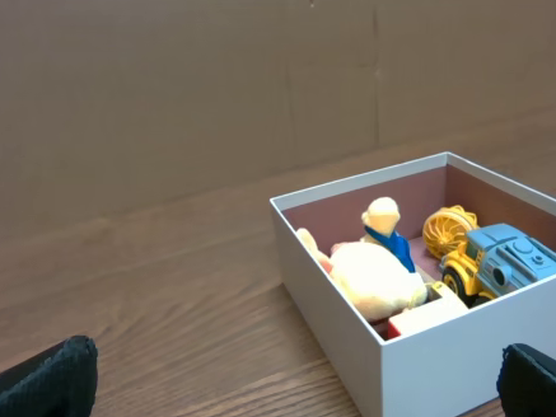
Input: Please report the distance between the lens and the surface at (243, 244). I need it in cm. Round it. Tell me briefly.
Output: The distance from the camera to the surface at (243, 244) is 48 cm.
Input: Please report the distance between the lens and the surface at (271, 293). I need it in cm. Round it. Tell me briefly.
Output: The distance from the camera to the surface at (271, 293) is 39 cm.
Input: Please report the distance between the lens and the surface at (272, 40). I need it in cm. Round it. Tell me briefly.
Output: The distance from the camera to the surface at (272, 40) is 57 cm.
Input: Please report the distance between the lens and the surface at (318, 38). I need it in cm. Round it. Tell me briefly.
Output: The distance from the camera to the surface at (318, 38) is 58 cm.
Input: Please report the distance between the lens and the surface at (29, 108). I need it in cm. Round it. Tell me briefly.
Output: The distance from the camera to the surface at (29, 108) is 52 cm.
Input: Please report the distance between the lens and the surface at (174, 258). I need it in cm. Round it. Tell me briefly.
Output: The distance from the camera to the surface at (174, 258) is 47 cm.
